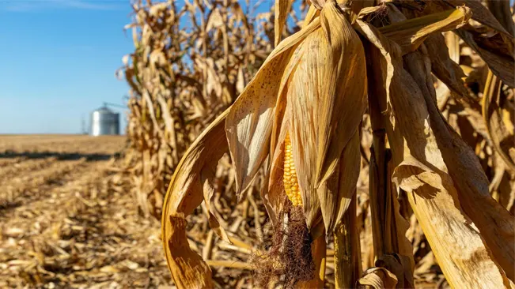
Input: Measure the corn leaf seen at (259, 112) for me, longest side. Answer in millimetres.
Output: 185 mm
